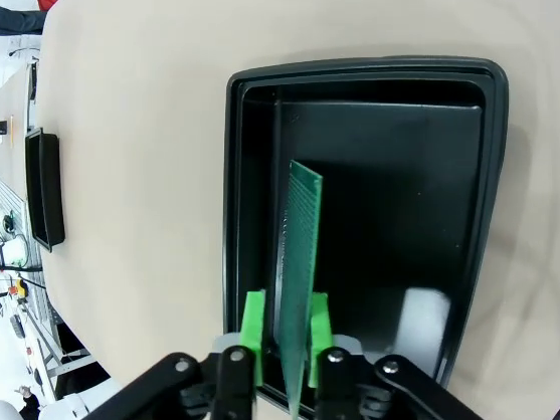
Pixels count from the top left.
Operator: What's the range from the camera to the black ESD tray at (461, 77)?
Robot: approximately 11.7 centimeters
Operator: Depth reading at the spot at (54, 96)?
Robot: approximately 47.5 centimeters
Operator: Tell me how far into the scene the spot at (230, 211) sits, measured from the camera.
Robot: approximately 19.8 centimeters
Operator: What's the depth to the spot at (412, 77)?
Robot: approximately 13.0 centimeters
Operator: Estimate how far from the lens the spot at (535, 190) is.
Robot: approximately 12.7 centimeters
